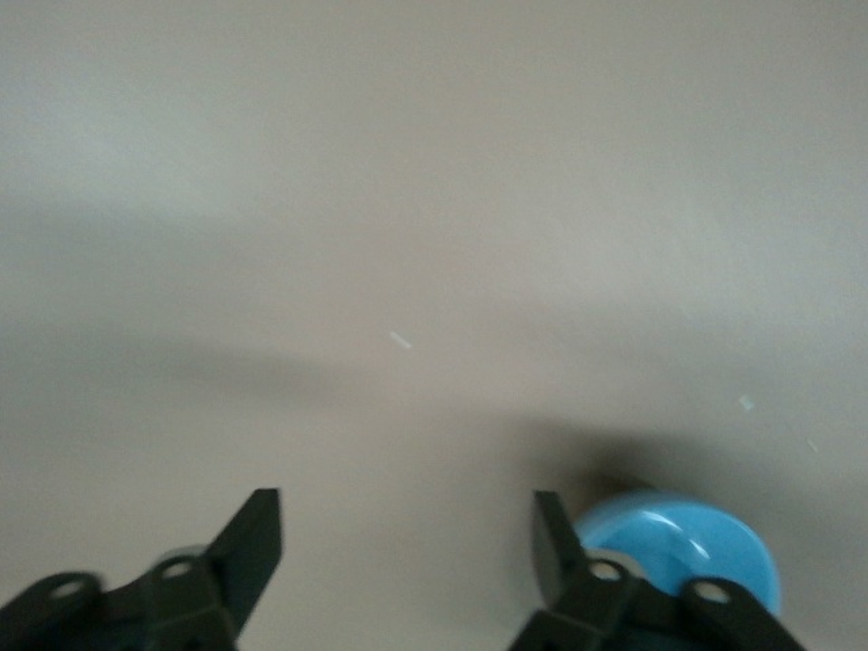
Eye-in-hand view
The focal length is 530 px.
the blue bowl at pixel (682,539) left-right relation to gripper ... right
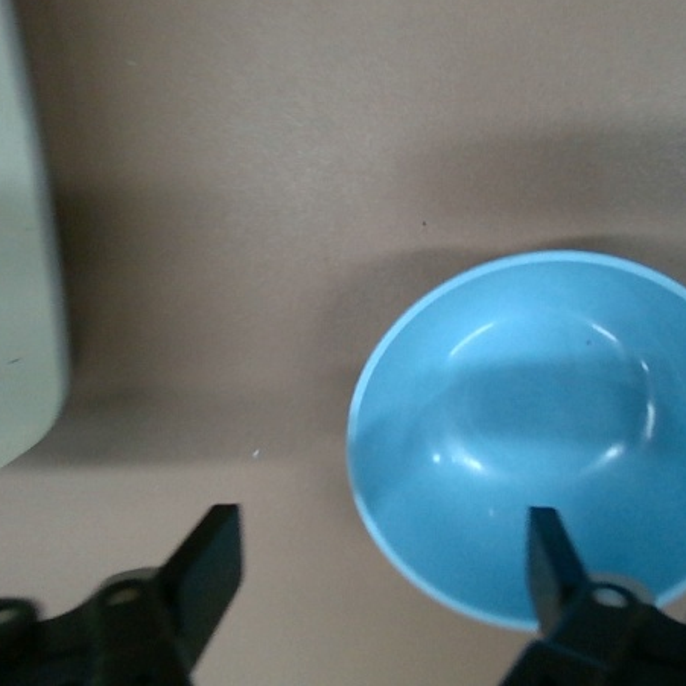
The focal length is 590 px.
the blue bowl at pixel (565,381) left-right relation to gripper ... right
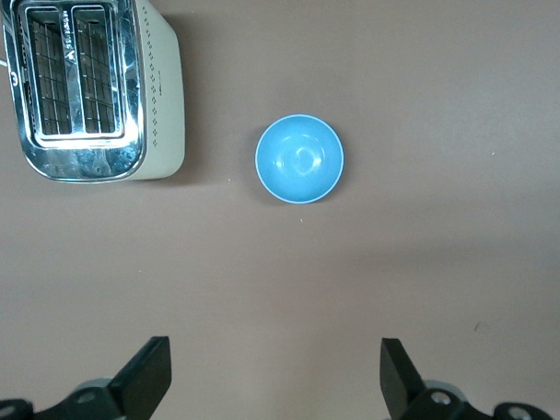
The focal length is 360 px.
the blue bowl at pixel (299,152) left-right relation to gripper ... right
